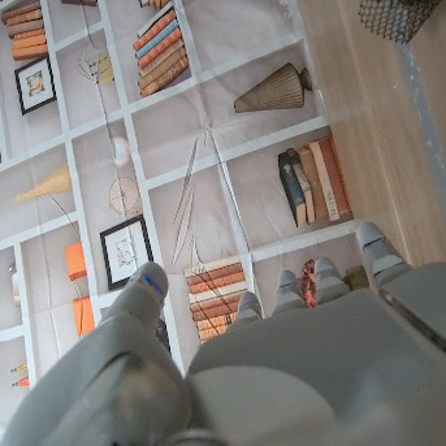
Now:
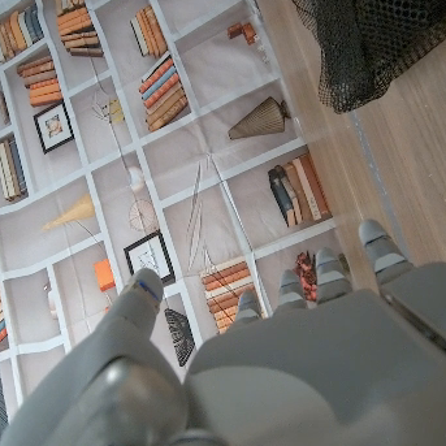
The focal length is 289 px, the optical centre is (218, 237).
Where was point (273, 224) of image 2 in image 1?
[278, 220]
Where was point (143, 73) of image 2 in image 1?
[140, 26]
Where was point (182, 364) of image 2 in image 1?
hidden
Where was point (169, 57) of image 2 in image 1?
[172, 9]
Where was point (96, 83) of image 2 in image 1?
[86, 36]
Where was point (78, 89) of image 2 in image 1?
[66, 42]
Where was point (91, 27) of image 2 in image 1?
out of view
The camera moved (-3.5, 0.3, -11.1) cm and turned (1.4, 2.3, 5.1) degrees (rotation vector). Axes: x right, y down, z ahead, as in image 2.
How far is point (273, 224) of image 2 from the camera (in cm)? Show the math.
Same point in image 1: (278, 220)
Lens distortion: small
Without the rotation = (278, 220) rotated by (-1.4, -2.3, -5.1) degrees = (265, 222)
Parallax in x = 265 − 273 = -8 px, too small to triangulate
Estimated depth ≈ 60.3 cm
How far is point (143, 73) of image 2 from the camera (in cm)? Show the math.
Same point in image 1: (140, 26)
Lens distortion: small, but non-square pixels can throw off triangulation
Estimated depth ≈ 70.1 cm
